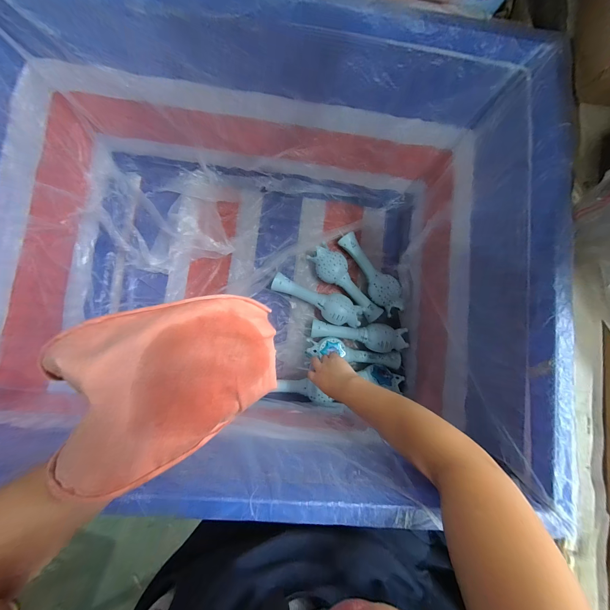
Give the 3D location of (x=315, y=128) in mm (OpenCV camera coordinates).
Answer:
(21, -344, 529)

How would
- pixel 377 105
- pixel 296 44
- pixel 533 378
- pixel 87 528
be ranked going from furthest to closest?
pixel 87 528 > pixel 377 105 > pixel 296 44 > pixel 533 378

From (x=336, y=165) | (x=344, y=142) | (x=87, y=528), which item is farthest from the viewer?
(x=87, y=528)

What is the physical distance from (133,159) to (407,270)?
28.70 inches

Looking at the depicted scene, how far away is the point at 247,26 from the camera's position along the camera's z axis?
0.364 meters

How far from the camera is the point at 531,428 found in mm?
333

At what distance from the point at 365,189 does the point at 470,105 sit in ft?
0.975

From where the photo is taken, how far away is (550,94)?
354 millimetres

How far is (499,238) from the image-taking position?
1.362 ft

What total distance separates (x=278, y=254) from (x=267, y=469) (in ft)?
1.638

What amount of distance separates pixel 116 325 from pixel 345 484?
11.29 inches

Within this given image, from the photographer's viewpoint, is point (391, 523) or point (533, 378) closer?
point (391, 523)

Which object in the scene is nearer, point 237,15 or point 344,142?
point 237,15

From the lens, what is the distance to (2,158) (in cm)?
41.8

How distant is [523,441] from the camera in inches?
13.40

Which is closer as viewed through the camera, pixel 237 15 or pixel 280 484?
pixel 280 484

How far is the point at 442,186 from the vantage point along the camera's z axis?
57.0cm

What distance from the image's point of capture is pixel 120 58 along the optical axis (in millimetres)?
426

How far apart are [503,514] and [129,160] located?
91.1cm

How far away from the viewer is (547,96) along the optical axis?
357 mm

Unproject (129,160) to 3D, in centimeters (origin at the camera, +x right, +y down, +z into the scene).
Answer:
(-43.1, -35.3, 66.6)

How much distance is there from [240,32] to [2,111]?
15.04 inches

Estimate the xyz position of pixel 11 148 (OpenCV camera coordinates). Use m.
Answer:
(-0.468, -0.249, 0.432)
